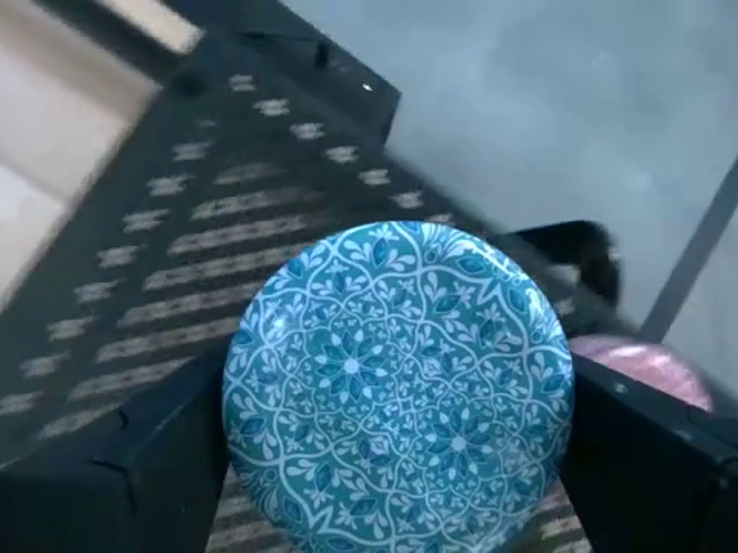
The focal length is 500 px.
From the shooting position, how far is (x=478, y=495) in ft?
0.278

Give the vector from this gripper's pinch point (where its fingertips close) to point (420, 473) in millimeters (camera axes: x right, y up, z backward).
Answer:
(3, -14, 25)

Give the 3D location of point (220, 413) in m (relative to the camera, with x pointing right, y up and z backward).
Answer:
(-0.027, -0.025, -0.088)

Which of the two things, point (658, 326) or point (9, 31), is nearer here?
point (9, 31)

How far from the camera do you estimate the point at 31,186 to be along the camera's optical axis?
12.01 inches

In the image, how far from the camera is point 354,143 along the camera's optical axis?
0.202m

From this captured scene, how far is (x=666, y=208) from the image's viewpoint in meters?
1.287

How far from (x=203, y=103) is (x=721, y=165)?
1.505 metres

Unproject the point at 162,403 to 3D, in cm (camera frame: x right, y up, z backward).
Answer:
(-3.1, -1.9, -7.4)

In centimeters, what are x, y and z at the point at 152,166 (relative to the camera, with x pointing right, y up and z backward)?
(-8.4, 4.3, -18.9)

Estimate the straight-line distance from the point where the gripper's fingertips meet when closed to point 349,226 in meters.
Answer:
0.101

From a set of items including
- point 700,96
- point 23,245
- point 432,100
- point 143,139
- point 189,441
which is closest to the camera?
point 189,441

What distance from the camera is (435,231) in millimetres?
87

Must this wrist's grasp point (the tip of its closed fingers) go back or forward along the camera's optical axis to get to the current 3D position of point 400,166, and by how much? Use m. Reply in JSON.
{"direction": "forward", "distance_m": 0.095}

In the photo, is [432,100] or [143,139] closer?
[143,139]

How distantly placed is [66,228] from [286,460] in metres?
0.147

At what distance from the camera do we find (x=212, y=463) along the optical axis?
0.086 metres

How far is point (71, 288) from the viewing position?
18.2 centimetres

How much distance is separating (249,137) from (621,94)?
4.388ft

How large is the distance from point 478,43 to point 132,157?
1.200 metres

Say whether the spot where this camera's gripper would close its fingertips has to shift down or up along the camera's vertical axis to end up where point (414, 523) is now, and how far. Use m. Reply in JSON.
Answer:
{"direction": "down", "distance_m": 0.023}

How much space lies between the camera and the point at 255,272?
195 mm

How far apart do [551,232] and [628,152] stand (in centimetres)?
107.8

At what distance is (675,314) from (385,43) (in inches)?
38.76

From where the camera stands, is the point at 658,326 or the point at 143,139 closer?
the point at 143,139

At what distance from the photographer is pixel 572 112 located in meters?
1.249

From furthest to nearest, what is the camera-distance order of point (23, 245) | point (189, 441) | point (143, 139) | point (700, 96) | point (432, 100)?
point (700, 96), point (432, 100), point (23, 245), point (143, 139), point (189, 441)
